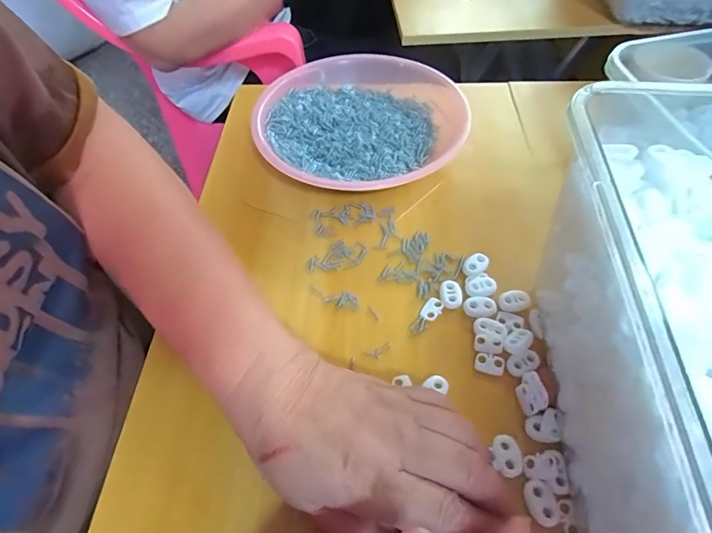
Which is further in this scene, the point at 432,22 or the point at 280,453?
the point at 432,22

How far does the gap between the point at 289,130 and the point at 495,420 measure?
293mm

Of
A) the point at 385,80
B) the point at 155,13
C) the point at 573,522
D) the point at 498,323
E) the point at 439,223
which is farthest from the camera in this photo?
the point at 155,13

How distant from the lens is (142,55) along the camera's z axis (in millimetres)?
618

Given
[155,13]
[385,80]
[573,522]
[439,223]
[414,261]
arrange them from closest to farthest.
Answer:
[573,522]
[414,261]
[439,223]
[385,80]
[155,13]

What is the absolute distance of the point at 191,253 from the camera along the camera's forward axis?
0.849 feet

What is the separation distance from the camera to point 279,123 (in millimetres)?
393

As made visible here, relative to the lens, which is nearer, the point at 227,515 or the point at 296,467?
the point at 296,467

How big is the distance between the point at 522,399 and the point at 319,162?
0.240 metres

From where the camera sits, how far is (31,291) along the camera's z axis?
0.213 meters

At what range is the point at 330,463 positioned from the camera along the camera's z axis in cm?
19.9

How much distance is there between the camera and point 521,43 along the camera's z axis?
0.556m

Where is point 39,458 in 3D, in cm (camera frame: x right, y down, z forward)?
(-16.2, 9.8, 22.0)

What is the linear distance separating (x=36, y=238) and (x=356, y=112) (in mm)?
288

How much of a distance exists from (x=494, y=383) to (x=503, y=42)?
47.6cm

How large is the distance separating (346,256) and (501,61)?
0.445 m

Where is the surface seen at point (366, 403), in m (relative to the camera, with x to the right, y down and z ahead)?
(0.006, 0.071, 0.222)

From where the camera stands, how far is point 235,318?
0.245 m

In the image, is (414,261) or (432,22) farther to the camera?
(432,22)

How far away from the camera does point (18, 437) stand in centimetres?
21.4

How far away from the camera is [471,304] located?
29.9 centimetres

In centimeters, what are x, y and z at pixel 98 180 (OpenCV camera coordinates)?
(-15.4, -5.1, 25.7)

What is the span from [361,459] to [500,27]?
55.3 cm
